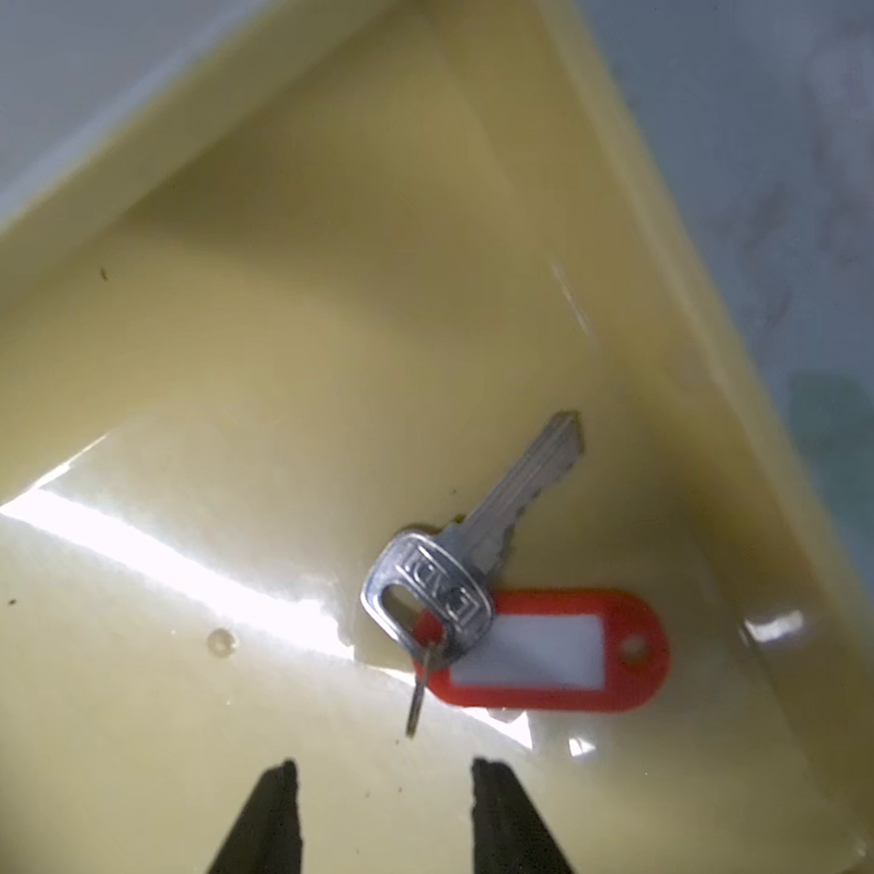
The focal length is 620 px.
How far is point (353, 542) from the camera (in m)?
0.130
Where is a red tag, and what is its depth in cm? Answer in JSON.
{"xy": [572, 653], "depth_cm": 12.4}
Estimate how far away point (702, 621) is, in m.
0.122
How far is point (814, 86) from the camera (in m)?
0.109
